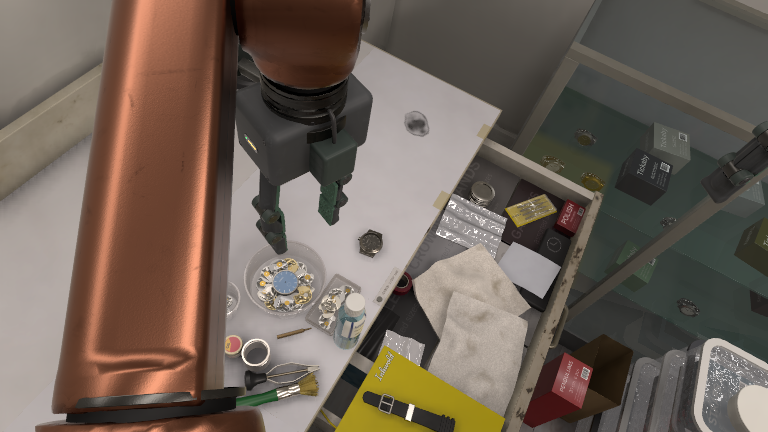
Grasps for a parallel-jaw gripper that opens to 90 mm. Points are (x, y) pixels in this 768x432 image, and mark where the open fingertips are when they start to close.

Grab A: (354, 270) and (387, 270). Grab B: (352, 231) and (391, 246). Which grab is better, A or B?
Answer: B

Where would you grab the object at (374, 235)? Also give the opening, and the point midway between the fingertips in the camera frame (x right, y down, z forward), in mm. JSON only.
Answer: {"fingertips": [[365, 260], [374, 227]], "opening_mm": 63, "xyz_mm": [-22, 45, 774]}

